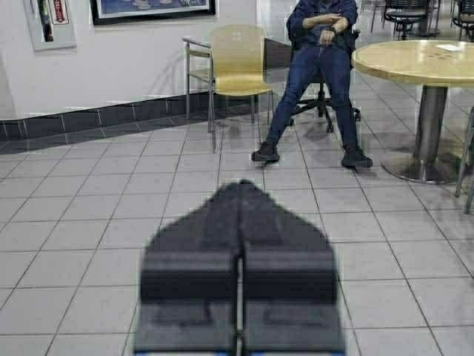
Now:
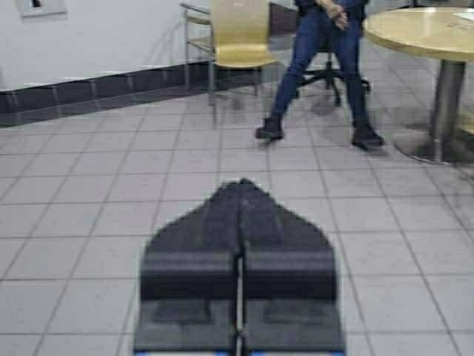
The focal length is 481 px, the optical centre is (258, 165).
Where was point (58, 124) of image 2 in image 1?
[65, 150]
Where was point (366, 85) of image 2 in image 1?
[357, 113]
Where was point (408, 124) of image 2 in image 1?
[396, 147]
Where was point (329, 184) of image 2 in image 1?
[321, 201]
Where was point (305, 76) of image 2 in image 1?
[299, 105]
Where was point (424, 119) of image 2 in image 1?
[411, 143]
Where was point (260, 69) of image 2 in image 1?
[256, 99]
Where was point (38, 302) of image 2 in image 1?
[50, 307]
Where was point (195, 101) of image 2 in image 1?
[195, 129]
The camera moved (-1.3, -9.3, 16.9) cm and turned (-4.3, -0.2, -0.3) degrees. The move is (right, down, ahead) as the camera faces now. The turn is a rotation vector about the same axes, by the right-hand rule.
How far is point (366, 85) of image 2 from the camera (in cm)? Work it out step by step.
In image 1: (357, 113)
Lens distortion: small
With the camera's turn undone = (357, 113) rotated by (4.3, 0.2, 0.3) degrees = (360, 77)
Disparity in y = 77 - 85 = -8 px, too small to triangulate
Estimated depth ≈ 345.5 cm
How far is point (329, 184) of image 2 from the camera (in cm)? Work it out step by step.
In image 1: (321, 201)
Lens distortion: small
With the camera's turn undone = (321, 201) rotated by (4.3, 0.2, 0.3) degrees = (322, 165)
Disparity in y = 165 - 184 = -19 px
Pixels from centre = 165 - 165 = 0 px
Depth = (focal length * move down - pixels from centre * move ahead) / disparity = (481 * (-9.3) - 0 * 16.9) / (-19) = (-4473.3 - 0) / (-19) = -4473.3 / (-19) = 235.4 cm
